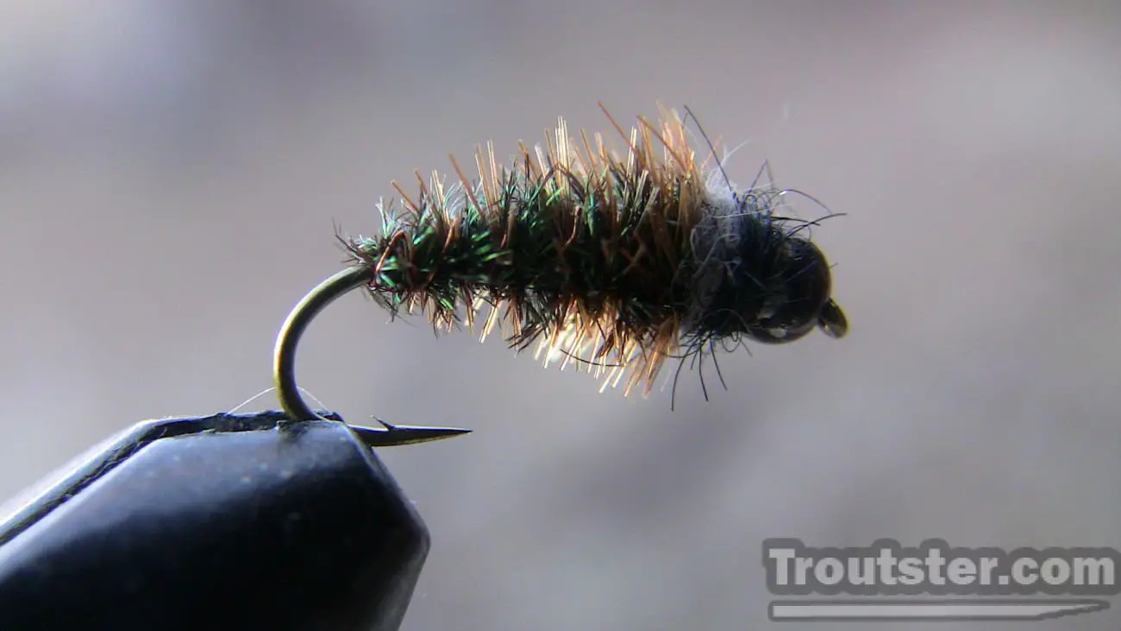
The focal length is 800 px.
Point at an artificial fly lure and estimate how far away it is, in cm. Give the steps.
Pixel: (594, 257)
Edge pixels: (294, 311), (823, 257)
Apparent size = √((823 − 294)² + (311 − 257)²) = 532 px
Actual size ≈ 1.4 cm
Distance = focal length × actual size ÷ apparent size = 800 × 1.4 ÷ 532 = 2.1 cm
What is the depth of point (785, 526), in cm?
2.8
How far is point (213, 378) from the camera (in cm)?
2.8
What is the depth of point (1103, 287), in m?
0.029
